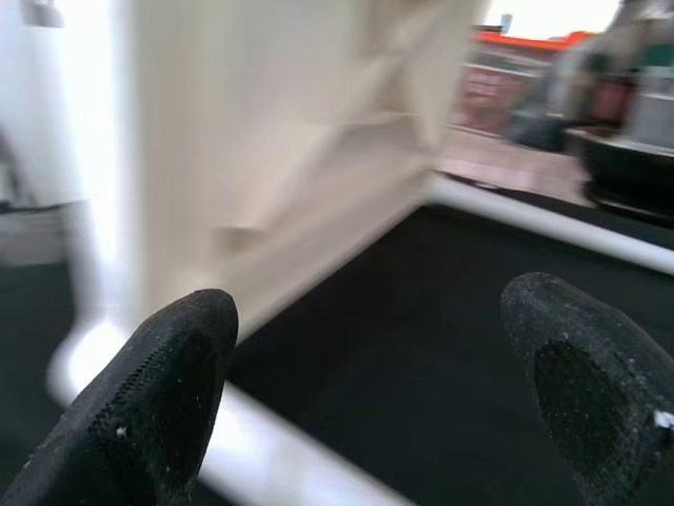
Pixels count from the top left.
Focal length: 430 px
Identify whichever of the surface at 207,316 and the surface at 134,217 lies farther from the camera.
The surface at 134,217.

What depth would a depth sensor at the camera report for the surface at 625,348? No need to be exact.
7 cm.

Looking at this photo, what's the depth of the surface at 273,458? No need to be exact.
20 cm.

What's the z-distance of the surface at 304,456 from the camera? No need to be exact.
21 cm.

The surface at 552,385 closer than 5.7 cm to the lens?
Nope.

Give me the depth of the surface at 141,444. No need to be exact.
6 cm.

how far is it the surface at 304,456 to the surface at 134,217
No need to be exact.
13 cm.

